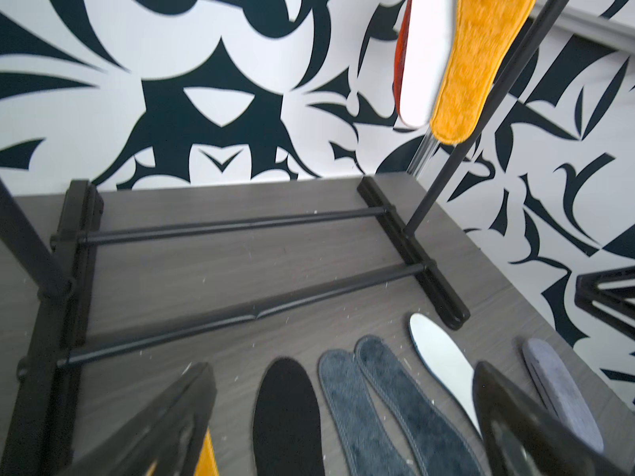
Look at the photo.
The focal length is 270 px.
In this picture, how far from the camera is the surface at x=138, y=238 (centimetres)? Just the number. 42.0
Find the distance between the surface at x=52, y=411 and the camera. Report lengths in centimetres. Just the number. 27.2
camera to the surface at x=289, y=194 longer than camera to the surface at x=105, y=315? Yes
How far is the surface at x=318, y=149 from me, looking through this camera (centimetres)? Just the number. 65.3
What's the distance to the surface at x=566, y=138 from the camera position (centimetres)? Just the number. 51.7
Give me the range from the camera to the surface at x=313, y=89. Report lengths in centimetres. Just the number. 54.5
how far away is the surface at x=105, y=315 from the surface at x=318, y=149
Report lengths in centimetres. Just the number. 49.8
